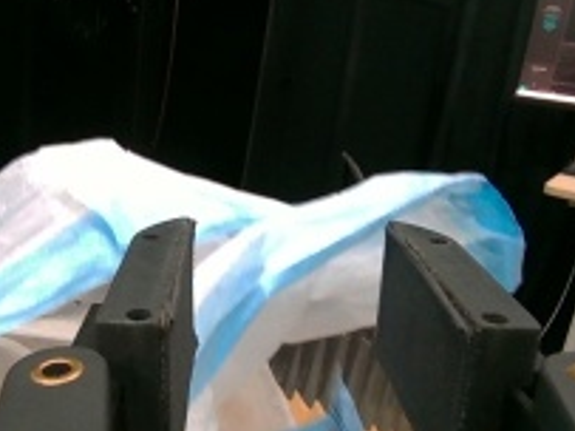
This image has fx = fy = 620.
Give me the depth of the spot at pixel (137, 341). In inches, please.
2.8 in

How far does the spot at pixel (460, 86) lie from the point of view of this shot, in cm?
205.9 cm

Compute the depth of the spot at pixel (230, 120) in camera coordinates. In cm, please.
148.8 cm

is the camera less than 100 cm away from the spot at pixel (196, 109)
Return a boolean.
false

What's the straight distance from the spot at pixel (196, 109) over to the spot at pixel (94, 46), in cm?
28.5 cm

